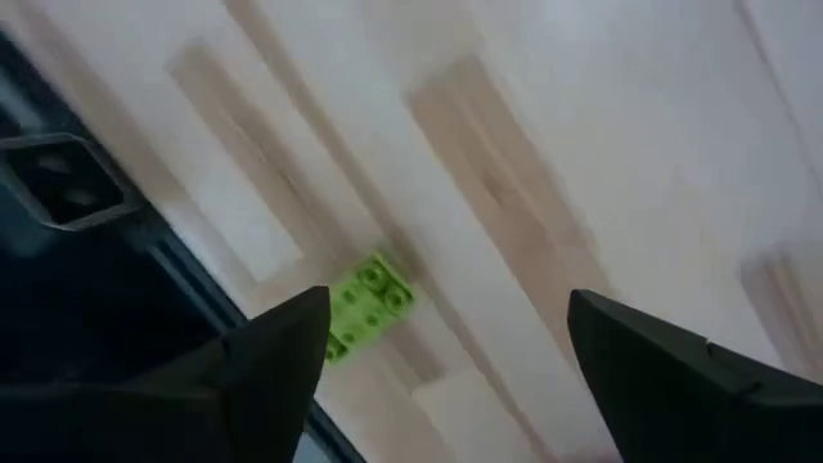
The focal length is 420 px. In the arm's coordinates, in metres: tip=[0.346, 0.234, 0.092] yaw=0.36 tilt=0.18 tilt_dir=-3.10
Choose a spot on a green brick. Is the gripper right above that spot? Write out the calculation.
Green brick: pixel (367, 305)
Going straight down, the gripper lands at: (468, 211)
Error right in the picture: about -0.047 m
Error up in the picture: about -0.045 m
Picture right, in the arm's axes = (cos(yaw), sin(yaw)) = (cos(0.36), sin(0.36)) = (0.936, 0.352)
Picture up, in the arm's axes = (-sin(yaw), cos(yaw)) = (-0.352, 0.936)
Move = error right * picture right + error up * picture up = -0.047 * (0.936, 0.352) + (-0.045) * (-0.352, 0.936) = (-0.028, -0.059) m
New position = tip + move = (0.346, 0.234) + (-0.028, -0.059) = (0.318, 0.175) m
Distance to move = sqrt((-0.028)^2 + (-0.059)^2) = 0.065 m
Lined up (within 0.02 m)? 0.065 >= 0.02, so no
